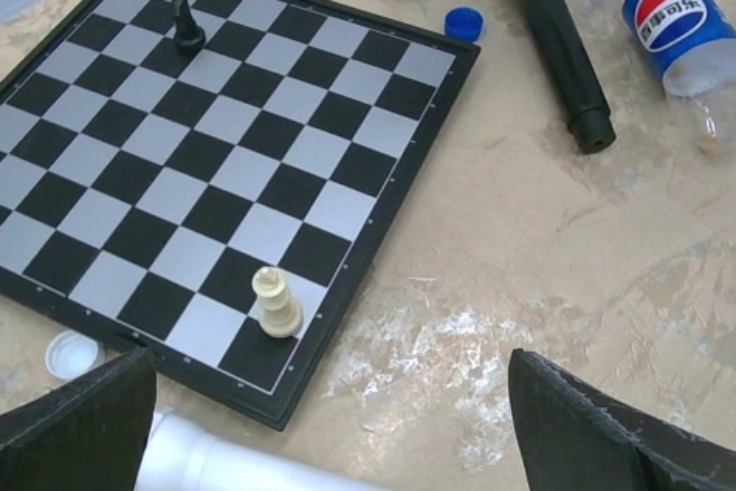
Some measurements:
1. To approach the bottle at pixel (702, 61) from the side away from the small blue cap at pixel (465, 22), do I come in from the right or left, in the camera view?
Right
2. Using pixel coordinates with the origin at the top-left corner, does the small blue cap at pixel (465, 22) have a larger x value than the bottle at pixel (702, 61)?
No
